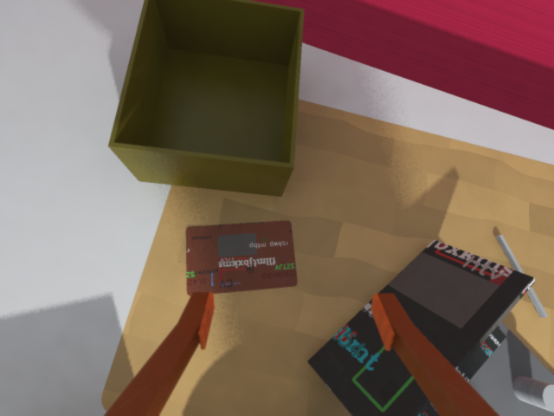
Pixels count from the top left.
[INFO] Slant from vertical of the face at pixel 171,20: 0°
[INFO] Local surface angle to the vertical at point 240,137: 90°
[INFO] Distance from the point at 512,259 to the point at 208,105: 0.30 meters
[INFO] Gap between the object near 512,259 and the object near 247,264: 0.18 meters
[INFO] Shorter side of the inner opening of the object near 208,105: 0.11 meters
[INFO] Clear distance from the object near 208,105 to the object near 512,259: 0.19 meters
